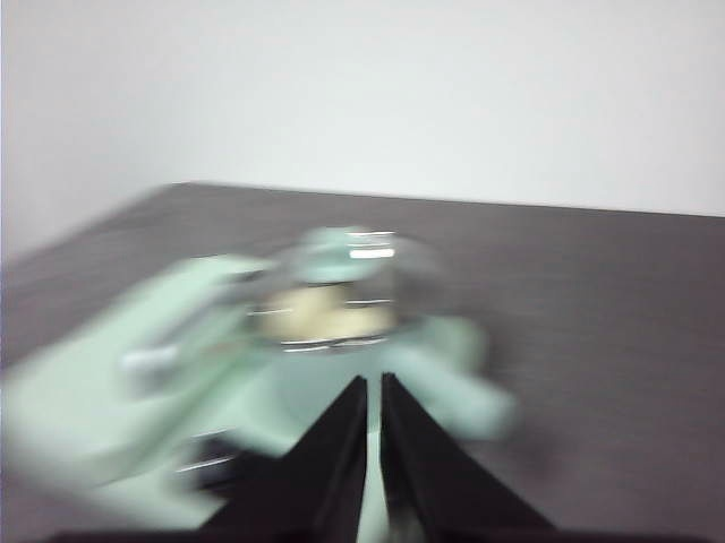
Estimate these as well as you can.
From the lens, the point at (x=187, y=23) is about 37 inches away.
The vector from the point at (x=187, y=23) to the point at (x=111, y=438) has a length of 32 inches.
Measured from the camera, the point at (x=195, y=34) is 37 inches away.
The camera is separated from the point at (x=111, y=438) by 15 inches.
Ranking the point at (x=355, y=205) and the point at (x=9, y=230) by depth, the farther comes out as the point at (x=9, y=230).
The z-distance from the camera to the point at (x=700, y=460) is 15 inches.
